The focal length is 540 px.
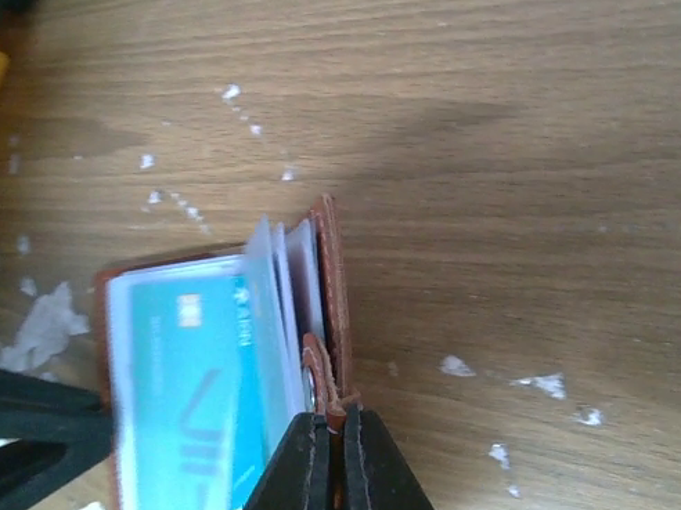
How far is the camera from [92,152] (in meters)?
0.22

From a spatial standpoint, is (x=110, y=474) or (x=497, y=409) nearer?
(x=497, y=409)

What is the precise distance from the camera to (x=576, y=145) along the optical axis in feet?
0.47

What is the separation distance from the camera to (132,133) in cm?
21.3

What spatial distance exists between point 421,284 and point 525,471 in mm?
58

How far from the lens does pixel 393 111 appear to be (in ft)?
0.54

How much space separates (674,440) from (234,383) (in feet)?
0.40

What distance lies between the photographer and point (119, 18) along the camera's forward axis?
0.22 meters

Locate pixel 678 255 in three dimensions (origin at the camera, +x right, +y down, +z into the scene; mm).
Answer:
(82, 0, 131)

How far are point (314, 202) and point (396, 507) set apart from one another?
0.405 ft

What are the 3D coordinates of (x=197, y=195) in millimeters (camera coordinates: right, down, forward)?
(-52, -22, 198)

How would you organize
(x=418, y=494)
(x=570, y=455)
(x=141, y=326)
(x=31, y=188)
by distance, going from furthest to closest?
(x=31, y=188)
(x=141, y=326)
(x=570, y=455)
(x=418, y=494)

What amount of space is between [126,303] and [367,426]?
142mm

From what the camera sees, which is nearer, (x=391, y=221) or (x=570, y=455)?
(x=570, y=455)

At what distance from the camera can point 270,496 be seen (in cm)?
6.4

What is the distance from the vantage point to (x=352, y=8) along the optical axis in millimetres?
172

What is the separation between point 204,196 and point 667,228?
145 millimetres

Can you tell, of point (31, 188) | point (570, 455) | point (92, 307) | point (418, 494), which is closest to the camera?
point (418, 494)

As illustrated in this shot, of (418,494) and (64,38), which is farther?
(64,38)

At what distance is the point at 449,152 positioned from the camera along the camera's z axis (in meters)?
0.16

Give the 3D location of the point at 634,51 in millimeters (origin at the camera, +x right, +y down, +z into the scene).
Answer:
(74, -51, 136)

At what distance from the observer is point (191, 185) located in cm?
19.9

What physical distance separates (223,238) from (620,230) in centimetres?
12.5
